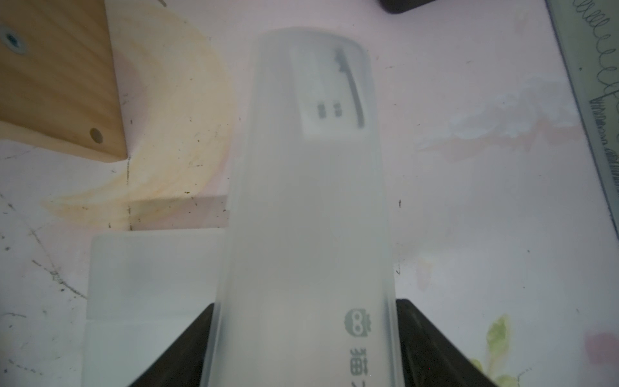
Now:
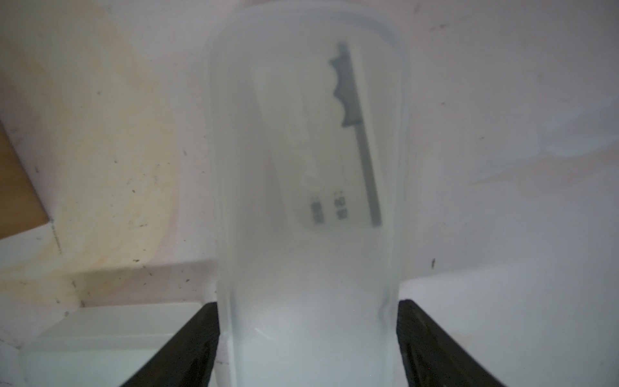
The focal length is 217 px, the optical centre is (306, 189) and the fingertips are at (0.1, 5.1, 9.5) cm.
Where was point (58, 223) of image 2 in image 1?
[133, 160]
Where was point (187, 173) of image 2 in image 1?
[238, 132]
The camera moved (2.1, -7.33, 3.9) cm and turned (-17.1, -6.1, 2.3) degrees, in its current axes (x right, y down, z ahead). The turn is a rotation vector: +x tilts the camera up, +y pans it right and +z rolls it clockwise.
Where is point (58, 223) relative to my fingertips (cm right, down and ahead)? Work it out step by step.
Same point in image 1: (133, 160)
Lens distortion: small
Corrected for the turn = (133, 160) rotated by (17.1, 6.1, -2.3) degrees = (154, 101)
Parallax in y = 101 - 223 = -122 px
Pixels from centre = 101 - 189 = -88 px
Depth = (focal length · move down - pixels from centre · move ahead) / parallax = (217 · (-7.33) - (-88) · 3.9) / (-122) = (-1590.61 - (-343.2)) / (-122) = -1247.41 / (-122) = 10.2 cm
Right of the camera = (x - centre x) · depth / focal length = (58 - 306) · 10.2 / 217 = -11.7 cm
Down from the camera = (y - centre y) · depth / focal length = (223 - 189) · 10.2 / 217 = 1.6 cm
Offset = (right, down, depth) - fingertips = (-11.7, 1.6, 10.2) - (0.1, 5.1, 9.5) = (-11.8, -3.5, 0.7) cm
Would closing now pinch that exact spot? no
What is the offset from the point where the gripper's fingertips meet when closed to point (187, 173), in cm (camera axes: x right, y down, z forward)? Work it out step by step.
Same point in image 1: (238, 132)
Lens distortion: small
Corrected for the turn = (238, 132) rotated by (17.1, 6.1, -2.3) degrees = (252, 60)
Parallax in y = 60 - 173 = -113 px
Pixels from centre = 60 - 189 = -129 px
Depth = (focal length · move down - pixels from centre · move ahead) / parallax = (217 · (-7.33) - (-129) · 3.9) / (-113) = (-1590.61 - (-503.1)) / (-113) = -1087.51 / (-113) = 9.6 cm
Right of the camera = (x - centre x) · depth / focal length = (187 - 306) · 9.6 / 217 = -5.3 cm
Down from the camera = (y - centre y) · depth / focal length = (173 - 189) · 9.6 / 217 = -0.7 cm
Offset = (right, down, depth) - fingertips = (-5.3, -0.7, 9.6) - (0.1, 5.1, 9.5) = (-5.4, -5.8, 0.1) cm
Would closing now pinch that exact spot? no
